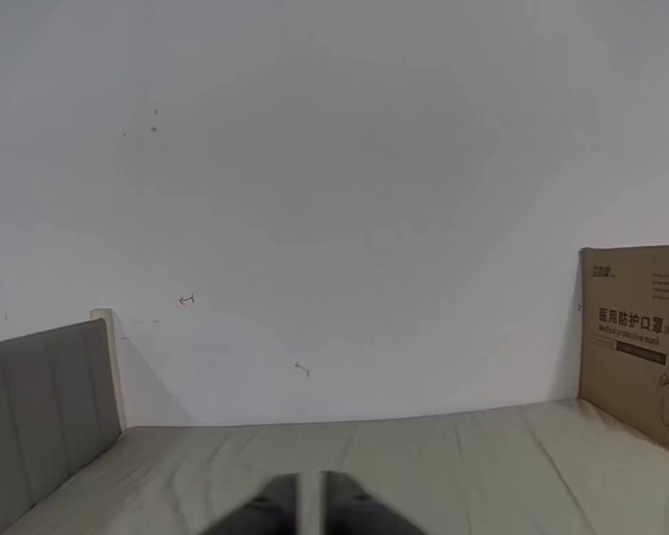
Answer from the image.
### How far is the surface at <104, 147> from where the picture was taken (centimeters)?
112.3 centimeters

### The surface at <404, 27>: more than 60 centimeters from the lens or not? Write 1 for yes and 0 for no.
1

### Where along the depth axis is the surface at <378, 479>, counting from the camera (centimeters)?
76.5 centimeters

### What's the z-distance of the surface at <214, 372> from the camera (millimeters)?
1132 millimeters

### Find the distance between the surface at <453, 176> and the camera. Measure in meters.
1.170 meters

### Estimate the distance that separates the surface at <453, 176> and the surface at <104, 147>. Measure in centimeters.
109.3 centimeters

